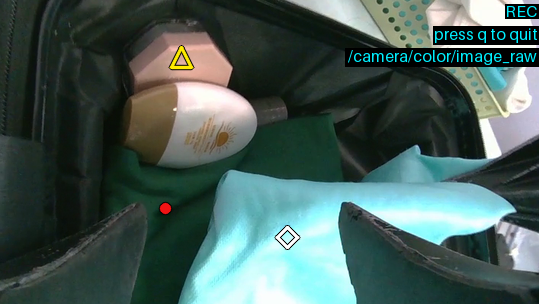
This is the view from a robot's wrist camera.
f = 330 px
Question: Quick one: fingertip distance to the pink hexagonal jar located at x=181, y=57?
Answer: It's 0.097 meters.

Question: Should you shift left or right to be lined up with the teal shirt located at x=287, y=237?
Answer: Pretty sure it's right.

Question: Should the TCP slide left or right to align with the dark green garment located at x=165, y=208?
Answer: Left!

